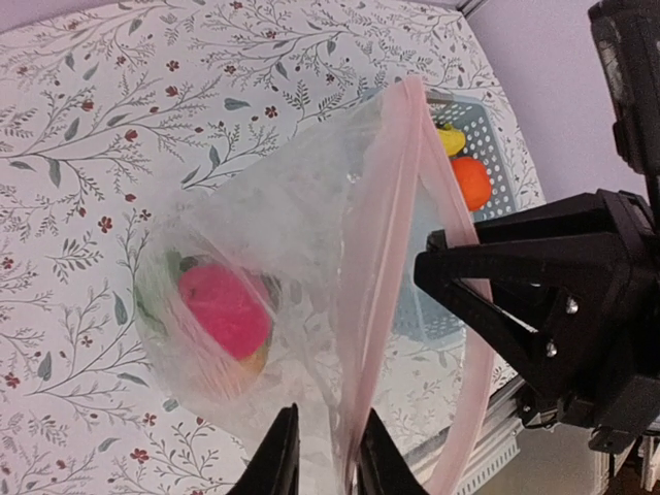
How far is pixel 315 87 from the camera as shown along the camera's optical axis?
44.1 cm

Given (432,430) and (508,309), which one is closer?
(508,309)

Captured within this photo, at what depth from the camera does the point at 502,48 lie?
619mm

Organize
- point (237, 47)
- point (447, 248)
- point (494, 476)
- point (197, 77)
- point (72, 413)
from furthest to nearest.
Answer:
point (494, 476) > point (237, 47) > point (197, 77) > point (72, 413) > point (447, 248)

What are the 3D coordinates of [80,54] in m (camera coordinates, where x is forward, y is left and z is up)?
(0.329, 0.314, 0.242)

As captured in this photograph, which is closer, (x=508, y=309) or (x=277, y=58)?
(x=508, y=309)

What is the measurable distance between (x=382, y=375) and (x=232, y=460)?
0.203 m

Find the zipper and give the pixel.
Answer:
(397, 236)

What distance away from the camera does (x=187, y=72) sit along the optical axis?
379 millimetres

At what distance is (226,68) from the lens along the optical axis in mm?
399

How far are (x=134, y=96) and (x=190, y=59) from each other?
0.286ft

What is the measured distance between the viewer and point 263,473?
0.061 meters

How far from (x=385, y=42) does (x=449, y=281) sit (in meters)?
0.509

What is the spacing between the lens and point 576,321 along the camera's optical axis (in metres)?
0.099

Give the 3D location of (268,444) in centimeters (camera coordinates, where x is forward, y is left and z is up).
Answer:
(7.1, 1.3, -4.7)

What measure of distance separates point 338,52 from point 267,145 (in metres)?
0.199

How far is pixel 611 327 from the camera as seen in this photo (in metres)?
0.090

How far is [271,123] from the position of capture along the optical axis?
1.342 feet
